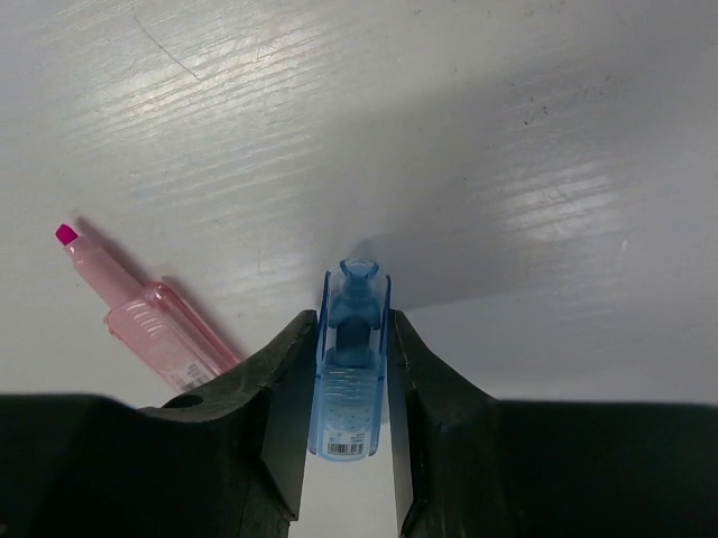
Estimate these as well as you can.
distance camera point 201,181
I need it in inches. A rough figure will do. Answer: 5
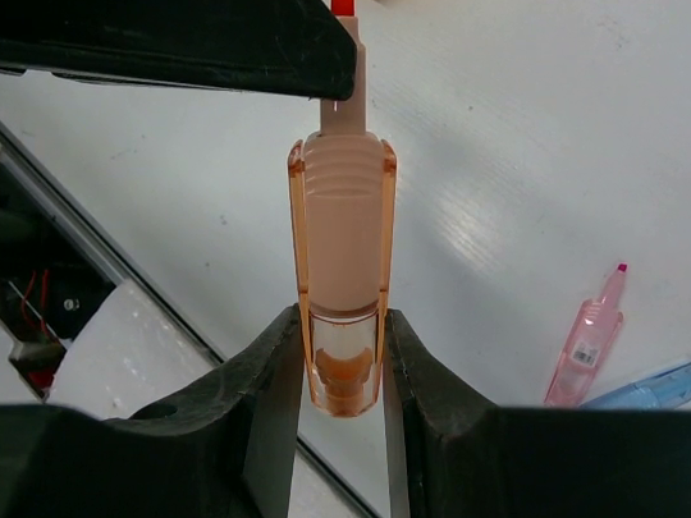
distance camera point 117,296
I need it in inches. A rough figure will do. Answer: 18
